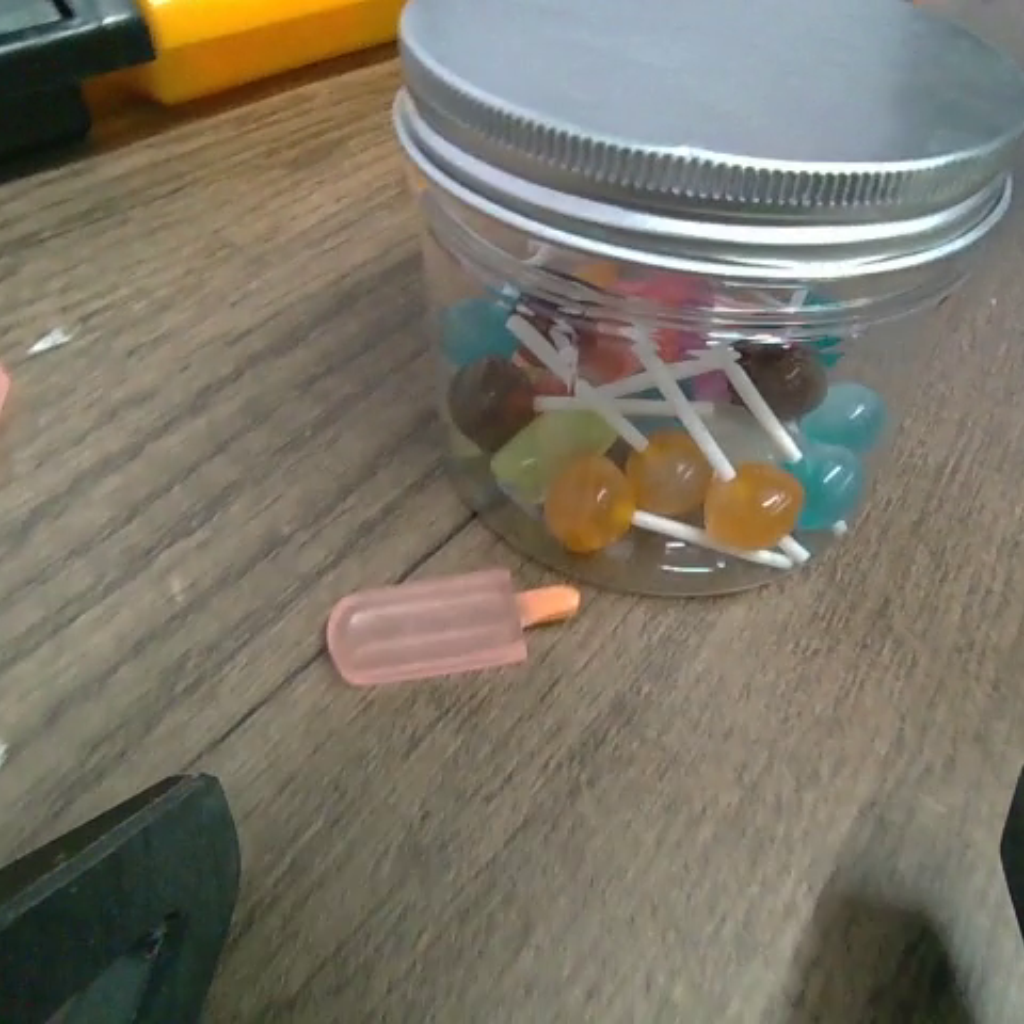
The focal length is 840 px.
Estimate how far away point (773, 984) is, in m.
0.10
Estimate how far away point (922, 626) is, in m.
0.14
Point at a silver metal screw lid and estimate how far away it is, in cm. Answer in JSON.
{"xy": [713, 97], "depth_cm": 9.6}
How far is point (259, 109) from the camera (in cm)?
23.8
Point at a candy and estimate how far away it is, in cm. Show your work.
Pixel: (628, 502)
Edges: (558, 474), (621, 537)
Size in the image = √((621 - 558)² + (537 - 474)²) = 89 px
Actual size ≈ 1.4 cm
Distance = focal length · actual size / size in the image = 840 · 1.4 / 89 = 13.2 cm
